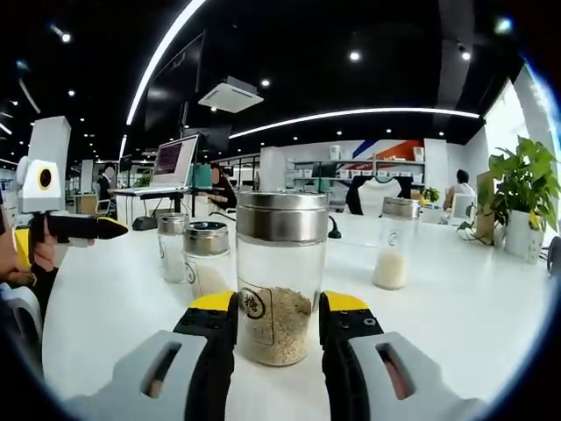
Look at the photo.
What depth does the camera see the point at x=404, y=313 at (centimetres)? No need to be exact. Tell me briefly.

Measured from the camera, the point at x=404, y=313 is 14 cm away.

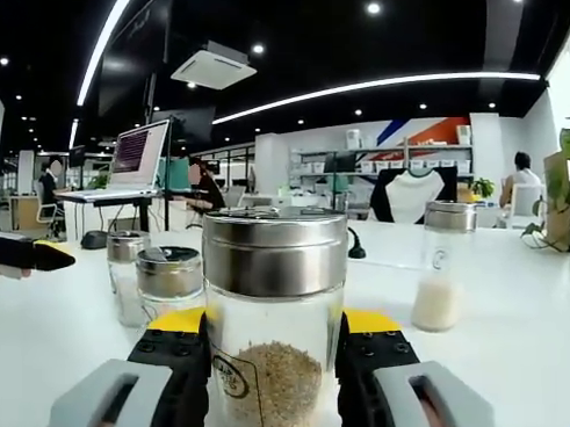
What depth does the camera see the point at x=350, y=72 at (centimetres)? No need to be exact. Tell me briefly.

Measured from the camera, the point at x=350, y=72 is 351 cm away.

